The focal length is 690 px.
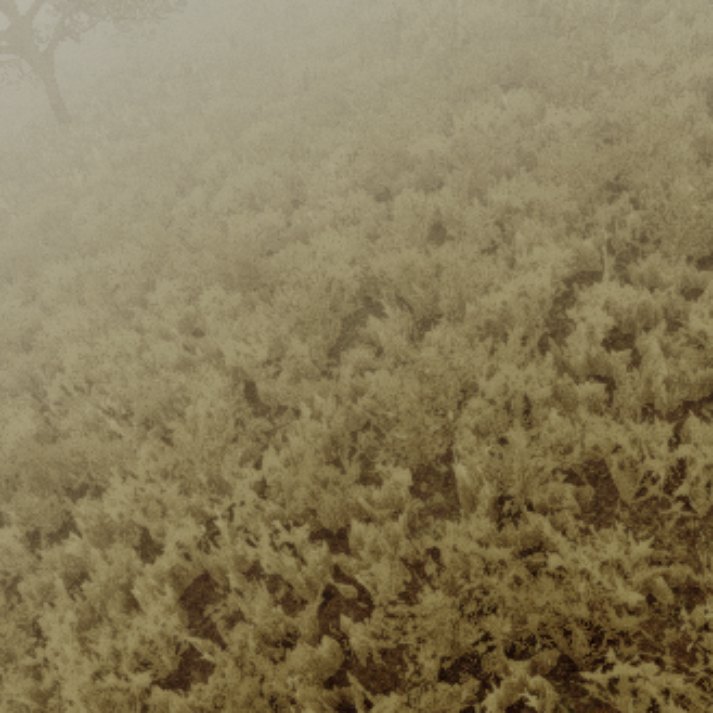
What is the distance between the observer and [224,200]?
8.48 metres

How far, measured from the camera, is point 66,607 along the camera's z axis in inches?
176

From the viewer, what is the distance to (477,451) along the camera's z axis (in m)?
4.46

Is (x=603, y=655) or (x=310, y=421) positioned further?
(x=310, y=421)

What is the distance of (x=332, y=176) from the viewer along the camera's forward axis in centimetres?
874

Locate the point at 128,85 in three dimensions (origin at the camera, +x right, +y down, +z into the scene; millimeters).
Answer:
(-4699, -5463, 14222)

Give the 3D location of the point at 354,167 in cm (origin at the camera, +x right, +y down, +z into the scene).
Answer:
(-7, -227, 872)

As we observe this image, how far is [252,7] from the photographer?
1712 centimetres

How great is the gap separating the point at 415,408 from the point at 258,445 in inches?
61.1

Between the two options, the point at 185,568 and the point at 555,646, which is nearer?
the point at 555,646

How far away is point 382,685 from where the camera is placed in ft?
12.7

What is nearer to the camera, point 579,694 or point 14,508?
point 579,694

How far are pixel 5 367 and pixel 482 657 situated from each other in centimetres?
578

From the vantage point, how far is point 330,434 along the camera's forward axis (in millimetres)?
5220

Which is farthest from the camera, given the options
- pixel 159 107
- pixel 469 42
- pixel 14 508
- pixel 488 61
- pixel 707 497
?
pixel 159 107

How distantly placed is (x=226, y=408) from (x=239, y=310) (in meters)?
1.91

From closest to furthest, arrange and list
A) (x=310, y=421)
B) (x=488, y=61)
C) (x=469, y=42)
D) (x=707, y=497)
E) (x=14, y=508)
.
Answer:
(x=707, y=497) < (x=310, y=421) < (x=14, y=508) < (x=488, y=61) < (x=469, y=42)

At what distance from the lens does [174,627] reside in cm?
419

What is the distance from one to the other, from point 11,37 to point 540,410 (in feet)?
41.2

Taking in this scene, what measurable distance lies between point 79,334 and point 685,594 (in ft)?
20.0

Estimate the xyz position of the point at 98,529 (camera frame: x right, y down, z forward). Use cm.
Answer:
(-202, 136, 515)

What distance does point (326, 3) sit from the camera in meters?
15.0

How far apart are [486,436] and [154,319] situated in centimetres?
378
